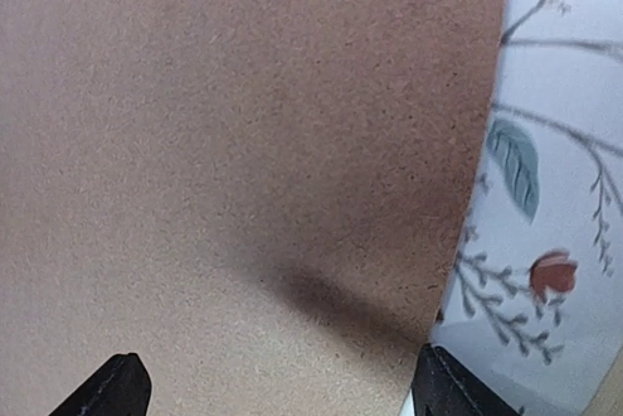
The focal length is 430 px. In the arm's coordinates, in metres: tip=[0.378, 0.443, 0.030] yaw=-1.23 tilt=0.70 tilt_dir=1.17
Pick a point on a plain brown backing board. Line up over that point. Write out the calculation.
Plain brown backing board: pixel (234, 58)
Where the gripper would land: (315, 347)
Offset right in the image ≈ -0.024 m
Offset up in the image ≈ 0.082 m
Image right, in the arm's axes = (cos(yaw), sin(yaw)) = (cos(-1.23), sin(-1.23)) = (0.334, -0.942)
Image up, in the arm's axes = (-sin(yaw), cos(yaw)) = (0.942, 0.334)
Move = offset right * image right + offset up * image up = -0.024 * (0.334, -0.942) + 0.082 * (0.942, 0.334) = (0.069, 0.050) m
New position = tip + move = (0.378, 0.443) + (0.069, 0.050) = (0.447, 0.493) m
Length of the move = sqrt(0.069^2 + 0.050^2) = 0.085 m
Lined up before moving (within 0.02 m)? 0.085 >= 0.02, so no
